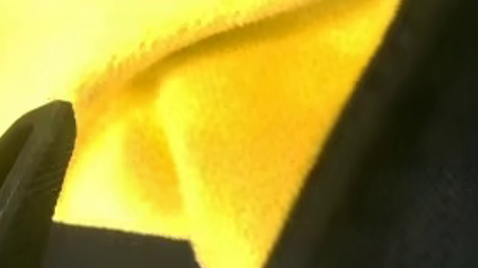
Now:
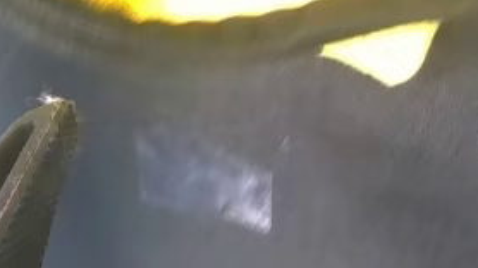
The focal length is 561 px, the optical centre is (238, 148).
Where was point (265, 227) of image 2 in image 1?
out of view
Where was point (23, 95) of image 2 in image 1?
out of view
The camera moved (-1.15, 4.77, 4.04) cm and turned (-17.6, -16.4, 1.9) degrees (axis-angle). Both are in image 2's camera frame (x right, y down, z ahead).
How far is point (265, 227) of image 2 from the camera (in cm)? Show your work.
In image 1: out of view, so can't triangulate
Estimated depth: about 19.5 cm
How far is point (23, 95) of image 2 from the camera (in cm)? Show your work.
In image 1: out of view, so can't triangulate
Estimated depth: about 24.3 cm
